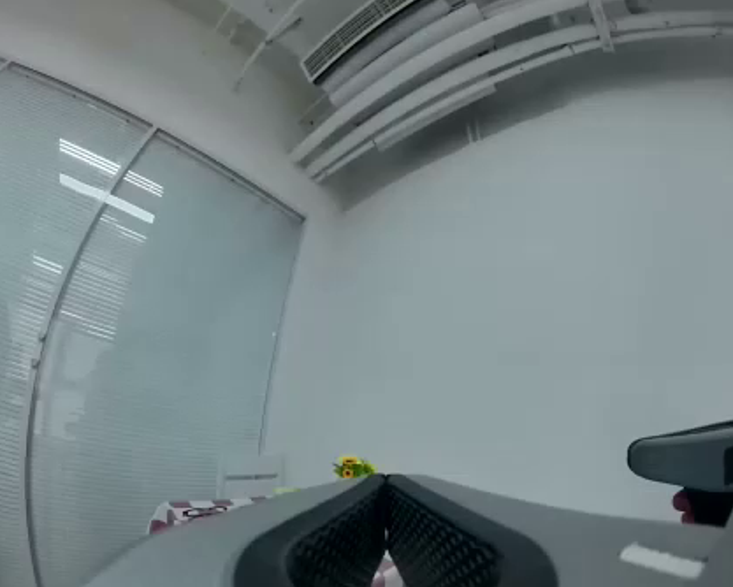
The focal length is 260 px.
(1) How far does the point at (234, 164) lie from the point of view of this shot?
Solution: 1.48 m
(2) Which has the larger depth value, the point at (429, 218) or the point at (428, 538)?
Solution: The point at (429, 218)
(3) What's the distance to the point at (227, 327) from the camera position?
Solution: 1.27 m
